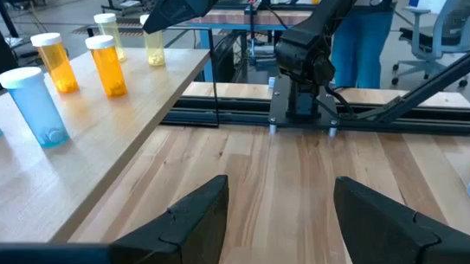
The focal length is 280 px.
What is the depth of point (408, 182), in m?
0.403
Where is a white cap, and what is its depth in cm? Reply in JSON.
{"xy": [50, 38], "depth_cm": 29.0}
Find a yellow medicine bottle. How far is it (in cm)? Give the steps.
Position in the image: (100, 43)
Edge pixels: (97, 36), (117, 95)
Apparent span = √((117 - 97)² + (95 - 36)²) = 62 px
Actual span ≈ 6.3 cm
Distance from the camera = focal length × actual span / apparent span = 280 × 6.3 / 62 = 28.5 cm
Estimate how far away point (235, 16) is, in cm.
141.5
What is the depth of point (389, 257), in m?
0.070
